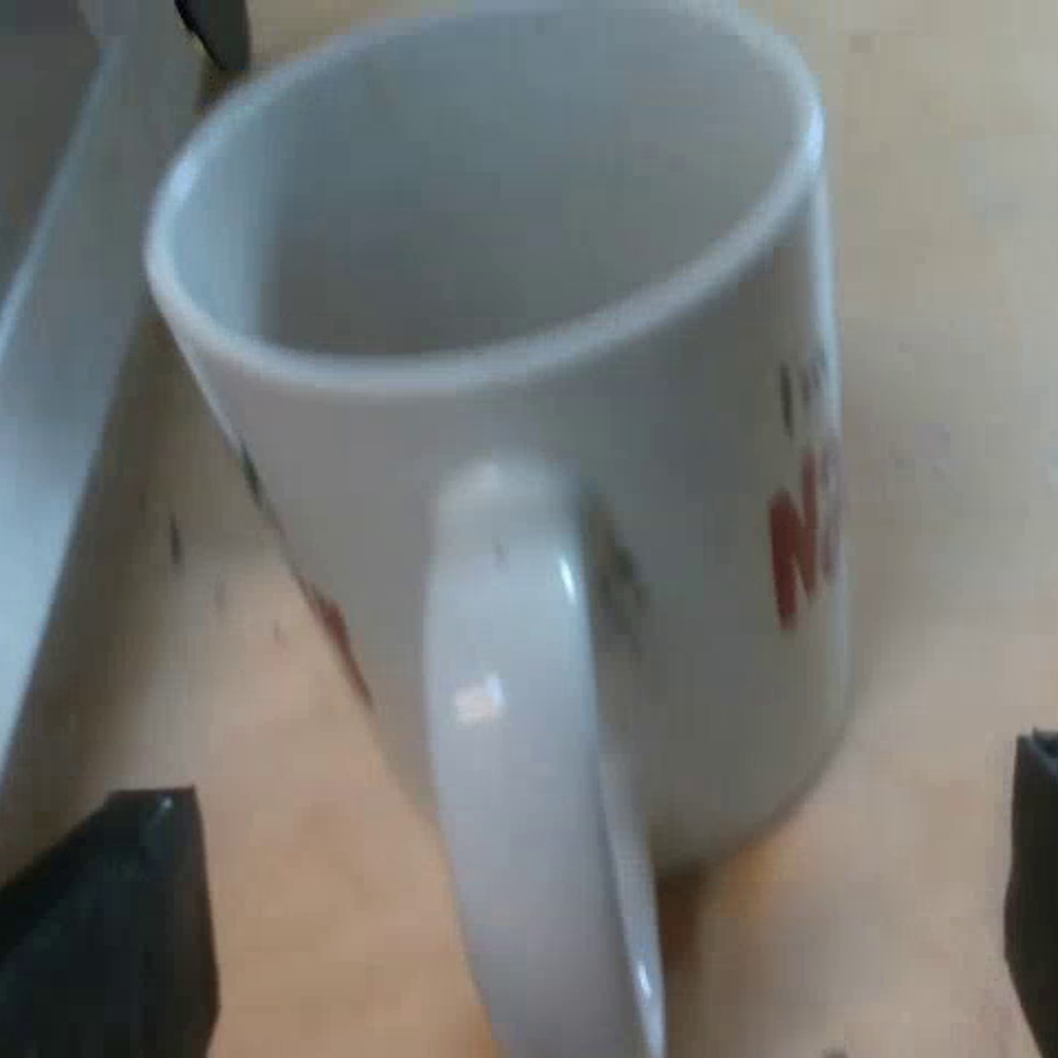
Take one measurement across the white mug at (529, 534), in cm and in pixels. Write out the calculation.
Real size ≈ 7.3 cm
Opposite edges: (287, 550), (839, 514)
Size in pixels = √((839 − 287)² + (550 − 514)²) = 553 px
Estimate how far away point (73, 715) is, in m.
0.24
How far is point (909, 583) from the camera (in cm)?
23.2
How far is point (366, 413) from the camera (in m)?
0.14
